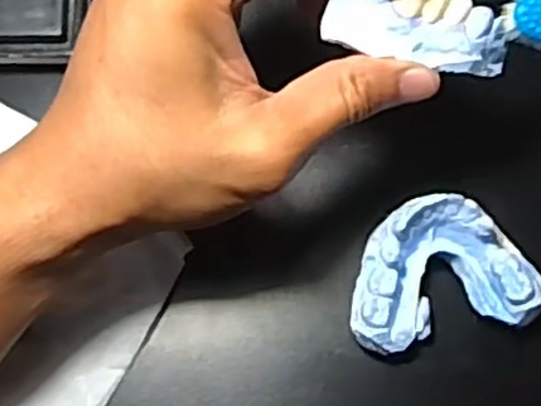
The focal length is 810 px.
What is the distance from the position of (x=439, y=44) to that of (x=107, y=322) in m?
0.157

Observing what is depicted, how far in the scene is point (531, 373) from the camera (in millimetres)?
313

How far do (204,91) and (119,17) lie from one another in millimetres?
31

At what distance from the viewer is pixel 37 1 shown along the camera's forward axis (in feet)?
1.052

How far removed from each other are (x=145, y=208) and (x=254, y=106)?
4.4cm

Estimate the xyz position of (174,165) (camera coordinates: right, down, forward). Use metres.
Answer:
(-0.028, -0.011, 0.235)

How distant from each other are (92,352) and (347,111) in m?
0.135

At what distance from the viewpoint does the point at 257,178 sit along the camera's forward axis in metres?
0.238

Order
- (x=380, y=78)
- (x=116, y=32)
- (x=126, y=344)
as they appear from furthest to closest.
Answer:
(x=126, y=344), (x=380, y=78), (x=116, y=32)

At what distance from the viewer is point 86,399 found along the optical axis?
0.299 metres

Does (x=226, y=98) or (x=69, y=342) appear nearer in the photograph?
(x=226, y=98)

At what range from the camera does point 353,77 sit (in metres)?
0.250

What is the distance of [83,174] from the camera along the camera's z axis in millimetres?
236

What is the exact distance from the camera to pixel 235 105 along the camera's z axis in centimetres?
23.8

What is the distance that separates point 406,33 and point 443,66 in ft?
0.051

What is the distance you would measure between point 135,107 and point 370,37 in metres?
0.077

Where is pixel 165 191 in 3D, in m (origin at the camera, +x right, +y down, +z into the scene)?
(-0.031, -0.004, 0.238)

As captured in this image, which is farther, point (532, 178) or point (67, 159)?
point (532, 178)

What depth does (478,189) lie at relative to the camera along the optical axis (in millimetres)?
328

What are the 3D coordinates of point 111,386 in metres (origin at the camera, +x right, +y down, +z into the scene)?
(-0.059, 0.068, 0.301)

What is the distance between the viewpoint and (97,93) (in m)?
0.232

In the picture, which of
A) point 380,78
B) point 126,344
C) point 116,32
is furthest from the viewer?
point 126,344

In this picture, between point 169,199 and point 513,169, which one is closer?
point 169,199
